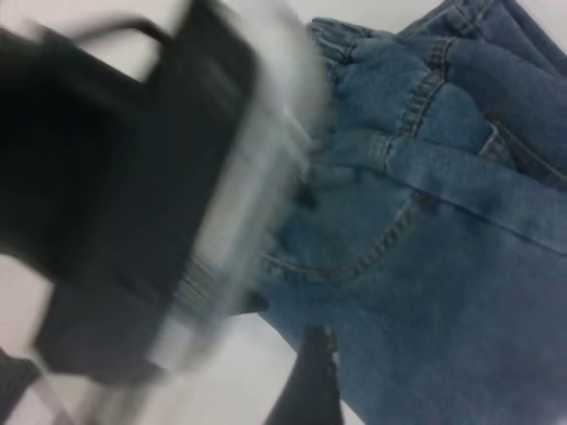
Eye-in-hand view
(1) How long would a straight line from pixel [52, 388] to pixel [259, 351] be?
A: 236 millimetres
B: 131 millimetres
Solution: A
(2) Give me the range from the camera to pixel [52, 388].
A: 296 millimetres
B: 490 millimetres
Solution: B
(3) Estimate the distance between the camera and pixel [259, 351].
A: 366 millimetres
B: 616 millimetres
Solution: A
(4) Pixel [505, 54] — depth?
A: 108 millimetres
B: 298 millimetres
C: 212 millimetres
D: 151 millimetres
Solution: B
